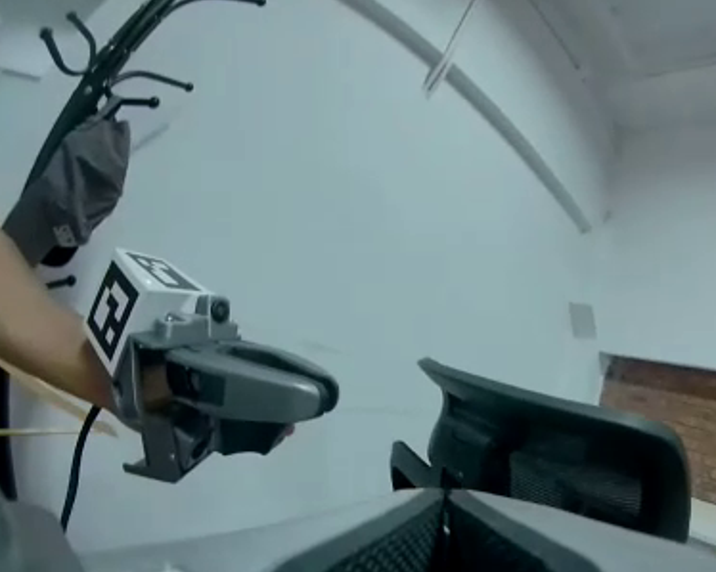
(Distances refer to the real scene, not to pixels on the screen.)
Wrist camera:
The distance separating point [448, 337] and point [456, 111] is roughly 97.5cm.
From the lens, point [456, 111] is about 115.0cm away.
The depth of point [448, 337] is 110.6cm.
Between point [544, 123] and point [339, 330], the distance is 153.9cm.
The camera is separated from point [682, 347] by 91.9cm.
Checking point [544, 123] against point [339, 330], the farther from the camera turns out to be point [544, 123].
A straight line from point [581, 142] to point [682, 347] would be 145.7cm long.
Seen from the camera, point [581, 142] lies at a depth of 148.3cm.
